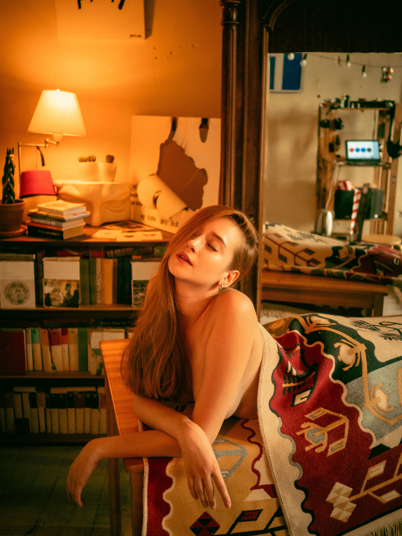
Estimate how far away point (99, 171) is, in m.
2.516
